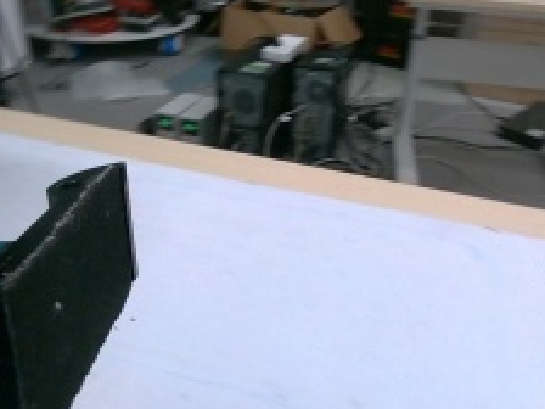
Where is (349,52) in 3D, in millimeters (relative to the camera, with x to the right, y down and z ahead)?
(282, -559, 1904)

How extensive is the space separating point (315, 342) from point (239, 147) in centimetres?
146.5

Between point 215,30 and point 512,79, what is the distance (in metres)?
1.988

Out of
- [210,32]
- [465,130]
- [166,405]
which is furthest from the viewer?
[210,32]

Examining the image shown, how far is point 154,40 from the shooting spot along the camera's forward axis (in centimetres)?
303.6

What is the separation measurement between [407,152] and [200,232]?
154.1 cm

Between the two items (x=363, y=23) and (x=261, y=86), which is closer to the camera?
(x=261, y=86)

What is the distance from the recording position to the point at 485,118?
7.818ft

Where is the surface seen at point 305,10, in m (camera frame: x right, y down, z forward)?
(0.175, -1.026, 2.736)

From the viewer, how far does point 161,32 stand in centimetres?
287.3

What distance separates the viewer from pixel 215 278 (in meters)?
0.357

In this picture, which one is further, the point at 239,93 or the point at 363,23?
the point at 363,23

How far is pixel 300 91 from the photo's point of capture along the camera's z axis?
179.9 cm

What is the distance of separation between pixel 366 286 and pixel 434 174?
5.540 ft

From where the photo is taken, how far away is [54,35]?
273.3 cm

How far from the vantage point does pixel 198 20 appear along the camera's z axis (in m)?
3.239

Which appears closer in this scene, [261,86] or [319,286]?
[319,286]

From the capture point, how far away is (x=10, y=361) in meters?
0.066

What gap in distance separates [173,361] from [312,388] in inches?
3.04

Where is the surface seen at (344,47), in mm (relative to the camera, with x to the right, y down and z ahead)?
(270, -589, 1944)

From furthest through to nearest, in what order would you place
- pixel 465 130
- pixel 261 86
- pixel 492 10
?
pixel 465 130 > pixel 261 86 > pixel 492 10

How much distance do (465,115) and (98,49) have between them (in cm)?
202.5

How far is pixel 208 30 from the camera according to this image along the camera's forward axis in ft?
10.746
